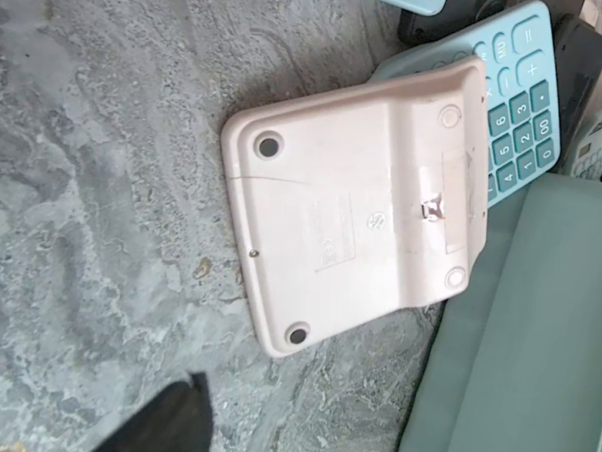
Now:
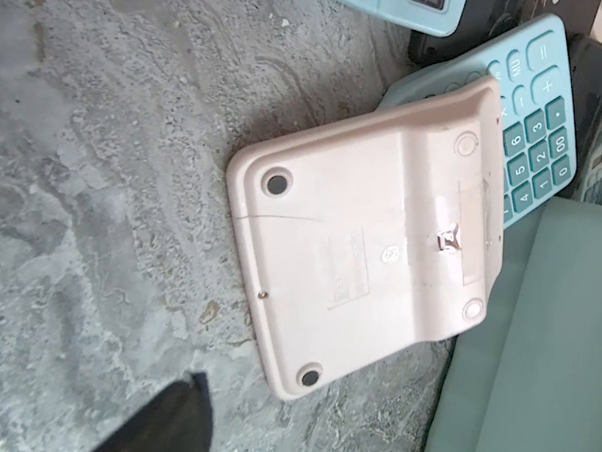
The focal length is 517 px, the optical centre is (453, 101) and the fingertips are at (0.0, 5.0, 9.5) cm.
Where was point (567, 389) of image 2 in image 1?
[547, 356]
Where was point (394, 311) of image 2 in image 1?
[379, 276]
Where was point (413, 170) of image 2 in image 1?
[398, 140]
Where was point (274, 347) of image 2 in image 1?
[263, 305]
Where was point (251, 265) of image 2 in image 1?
[243, 224]
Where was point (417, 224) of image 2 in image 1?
[402, 192]
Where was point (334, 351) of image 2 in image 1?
[321, 311]
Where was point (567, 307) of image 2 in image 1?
[550, 279]
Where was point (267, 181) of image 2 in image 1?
[260, 143]
